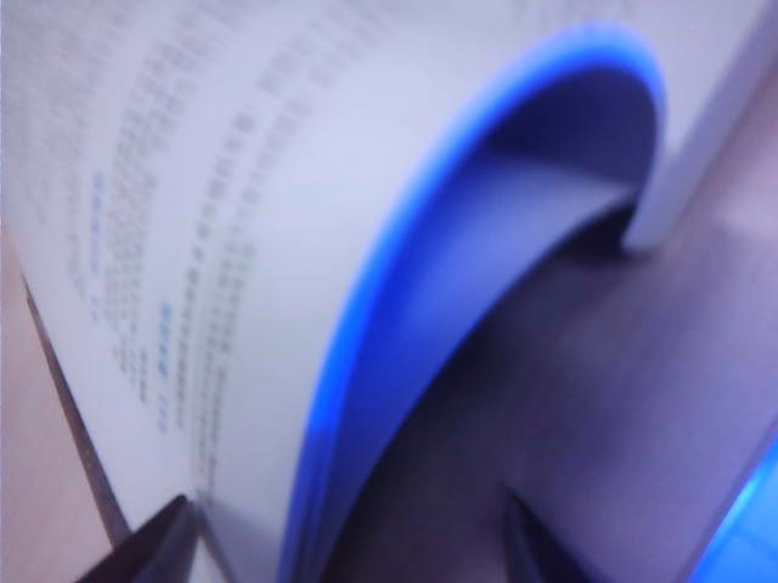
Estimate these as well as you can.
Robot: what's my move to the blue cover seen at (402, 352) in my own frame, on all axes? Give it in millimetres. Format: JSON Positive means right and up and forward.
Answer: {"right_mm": 10, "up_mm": 35, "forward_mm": -1}
